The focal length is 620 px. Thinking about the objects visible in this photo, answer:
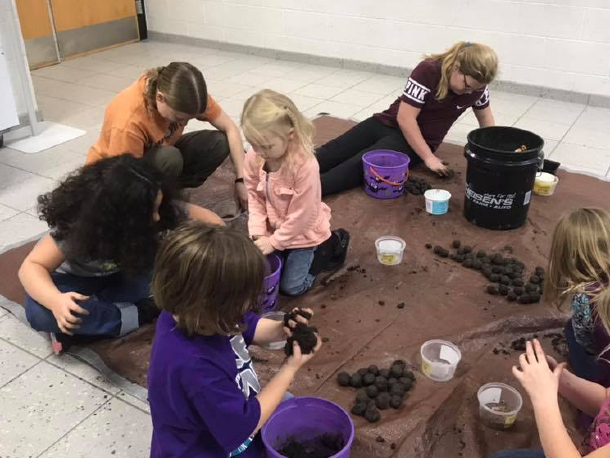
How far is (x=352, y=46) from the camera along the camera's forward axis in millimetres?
5317

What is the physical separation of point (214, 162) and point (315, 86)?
2.08 meters

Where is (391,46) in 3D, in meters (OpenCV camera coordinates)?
(0.72, -1.51, 5.12)

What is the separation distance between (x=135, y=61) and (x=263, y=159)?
151 inches

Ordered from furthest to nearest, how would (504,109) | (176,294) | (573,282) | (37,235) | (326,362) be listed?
(504,109), (37,235), (326,362), (573,282), (176,294)

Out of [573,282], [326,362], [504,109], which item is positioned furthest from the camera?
[504,109]

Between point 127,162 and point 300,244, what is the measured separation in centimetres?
71

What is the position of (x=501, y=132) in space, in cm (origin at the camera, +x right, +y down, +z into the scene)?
(89, -43, 278)

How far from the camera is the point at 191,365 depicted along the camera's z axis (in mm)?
1256

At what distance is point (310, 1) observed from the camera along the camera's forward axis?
5352 mm

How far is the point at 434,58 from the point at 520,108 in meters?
1.66

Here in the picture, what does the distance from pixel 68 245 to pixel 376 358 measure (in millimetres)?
1043

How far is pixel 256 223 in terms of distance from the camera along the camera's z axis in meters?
2.32

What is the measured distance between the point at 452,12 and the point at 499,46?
447mm

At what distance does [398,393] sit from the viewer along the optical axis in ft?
6.05

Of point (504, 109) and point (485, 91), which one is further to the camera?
point (504, 109)

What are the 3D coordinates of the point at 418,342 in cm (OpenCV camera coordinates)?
(39, 39, 211)

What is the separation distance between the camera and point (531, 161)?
254 cm

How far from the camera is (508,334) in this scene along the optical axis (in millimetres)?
2147

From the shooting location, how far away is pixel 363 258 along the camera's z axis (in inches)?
102

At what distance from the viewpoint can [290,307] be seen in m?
2.32

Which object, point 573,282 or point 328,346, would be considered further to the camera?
point 328,346

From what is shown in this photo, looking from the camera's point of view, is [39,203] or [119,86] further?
[119,86]
